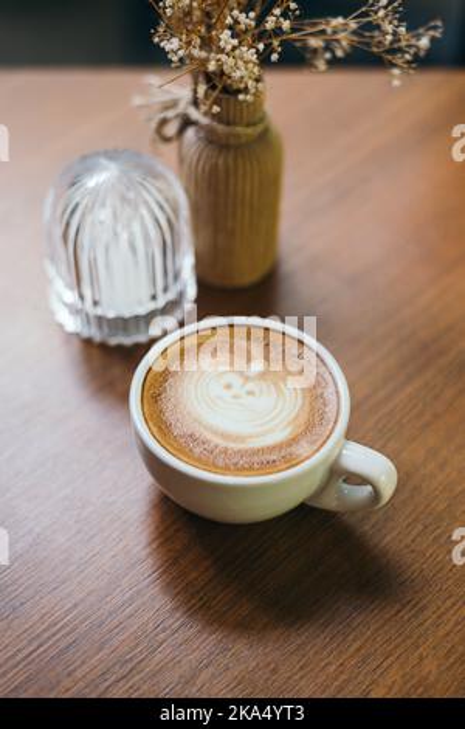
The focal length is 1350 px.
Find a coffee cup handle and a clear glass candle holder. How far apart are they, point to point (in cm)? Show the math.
Coffee cup handle: at (363, 470), depth ≈ 58.5 cm
Clear glass candle holder: at (118, 248), depth ≈ 68.1 cm
Offset in the image plane ≈ 15.4 cm
Depth offset = 68.1 - 58.5 = 9.6 cm
Total distance = √(offset in the image plane² + depth offset²) = √(15.4² + 9.6²) = 18.1 cm
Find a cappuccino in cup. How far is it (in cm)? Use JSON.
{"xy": [250, 422], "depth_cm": 60.2}
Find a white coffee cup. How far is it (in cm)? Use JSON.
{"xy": [265, 487], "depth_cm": 57.2}
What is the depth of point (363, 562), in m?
0.61
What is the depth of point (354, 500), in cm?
60.2
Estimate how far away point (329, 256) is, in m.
0.75
